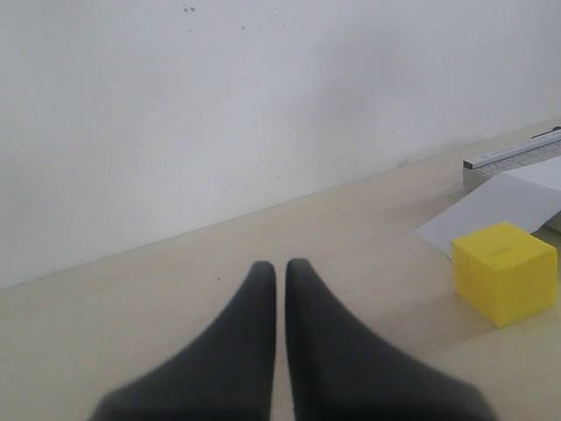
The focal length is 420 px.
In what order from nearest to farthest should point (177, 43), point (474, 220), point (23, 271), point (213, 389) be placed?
point (213, 389), point (474, 220), point (177, 43), point (23, 271)

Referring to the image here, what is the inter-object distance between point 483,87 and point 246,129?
41.5cm

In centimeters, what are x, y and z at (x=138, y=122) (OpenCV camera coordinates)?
(-20.0, -10.1, 62.2)

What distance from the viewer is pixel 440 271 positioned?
460 millimetres

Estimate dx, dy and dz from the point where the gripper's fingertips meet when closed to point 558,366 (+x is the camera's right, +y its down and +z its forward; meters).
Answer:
(0.221, 0.107, 0.209)

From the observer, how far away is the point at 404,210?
23.47 inches

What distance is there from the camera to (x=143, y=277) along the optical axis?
1.895ft

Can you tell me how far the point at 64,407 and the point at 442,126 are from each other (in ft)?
2.203

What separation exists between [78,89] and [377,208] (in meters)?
0.454

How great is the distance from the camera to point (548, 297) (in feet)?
1.229

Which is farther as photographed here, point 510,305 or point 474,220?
point 474,220

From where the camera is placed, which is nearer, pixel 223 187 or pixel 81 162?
pixel 81 162

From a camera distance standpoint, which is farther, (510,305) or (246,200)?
(246,200)

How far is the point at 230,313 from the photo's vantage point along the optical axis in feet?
0.277

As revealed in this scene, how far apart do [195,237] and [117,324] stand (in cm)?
19.0

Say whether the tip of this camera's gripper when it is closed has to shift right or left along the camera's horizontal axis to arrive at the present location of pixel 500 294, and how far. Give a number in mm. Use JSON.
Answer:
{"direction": "right", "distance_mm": 189}

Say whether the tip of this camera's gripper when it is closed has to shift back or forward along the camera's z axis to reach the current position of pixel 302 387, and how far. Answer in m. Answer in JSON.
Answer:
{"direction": "back", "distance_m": 0.046}

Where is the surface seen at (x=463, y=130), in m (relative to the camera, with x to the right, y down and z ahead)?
(0.333, -0.108, 0.750)

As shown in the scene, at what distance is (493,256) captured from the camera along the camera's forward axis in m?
0.365

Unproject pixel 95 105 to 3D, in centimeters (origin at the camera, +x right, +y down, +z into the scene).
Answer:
(-25.2, -12.1, 60.2)

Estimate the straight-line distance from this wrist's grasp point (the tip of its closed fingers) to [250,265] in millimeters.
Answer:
435

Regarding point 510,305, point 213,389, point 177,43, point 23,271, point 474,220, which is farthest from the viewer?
point 23,271

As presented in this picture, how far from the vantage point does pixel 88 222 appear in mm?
656

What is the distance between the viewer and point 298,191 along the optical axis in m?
0.718

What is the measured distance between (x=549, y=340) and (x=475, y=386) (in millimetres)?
82

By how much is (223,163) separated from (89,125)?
0.200 metres

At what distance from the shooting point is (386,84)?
0.687 m
